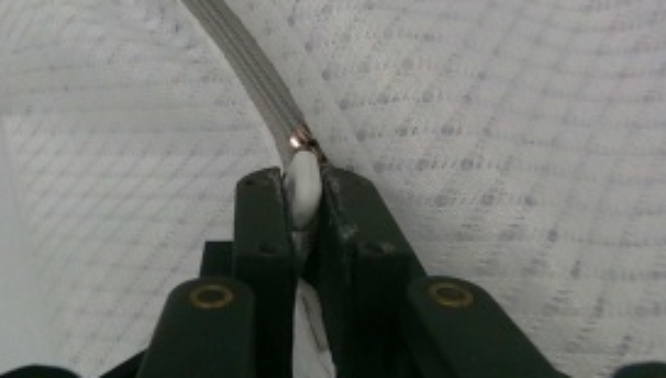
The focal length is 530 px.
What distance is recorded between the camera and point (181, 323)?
60 mm

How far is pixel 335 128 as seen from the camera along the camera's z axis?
4.31 inches

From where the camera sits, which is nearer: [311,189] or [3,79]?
[311,189]

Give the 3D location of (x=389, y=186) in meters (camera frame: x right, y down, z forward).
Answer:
(0.010, 0.000, 0.104)

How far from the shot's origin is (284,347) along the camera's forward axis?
7.4 cm

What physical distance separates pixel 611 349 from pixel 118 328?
0.332ft

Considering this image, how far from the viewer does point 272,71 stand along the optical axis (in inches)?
4.59

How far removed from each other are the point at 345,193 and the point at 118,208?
0.221 ft

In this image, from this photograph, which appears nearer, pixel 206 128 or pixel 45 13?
pixel 206 128

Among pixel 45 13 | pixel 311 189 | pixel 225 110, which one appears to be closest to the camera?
pixel 311 189

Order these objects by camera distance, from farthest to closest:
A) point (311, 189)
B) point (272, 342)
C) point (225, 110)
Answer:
point (225, 110) > point (311, 189) > point (272, 342)

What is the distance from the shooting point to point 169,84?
0.13 metres

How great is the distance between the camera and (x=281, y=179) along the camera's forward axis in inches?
3.91

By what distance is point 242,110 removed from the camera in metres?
0.12

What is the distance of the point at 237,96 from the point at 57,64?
0.07 metres

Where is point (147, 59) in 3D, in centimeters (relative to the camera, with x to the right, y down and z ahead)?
(-4.9, -3.4, 13.6)

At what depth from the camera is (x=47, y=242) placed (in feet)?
0.45

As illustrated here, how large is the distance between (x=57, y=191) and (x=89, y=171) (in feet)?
0.04

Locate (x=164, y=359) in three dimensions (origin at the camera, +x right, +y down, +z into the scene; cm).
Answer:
(-1.8, 1.8, 5.5)

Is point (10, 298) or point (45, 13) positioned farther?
point (45, 13)

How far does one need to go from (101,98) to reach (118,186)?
1.12 inches

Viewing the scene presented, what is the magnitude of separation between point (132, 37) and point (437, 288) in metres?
0.11

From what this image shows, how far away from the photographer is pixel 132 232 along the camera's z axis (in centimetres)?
12.4
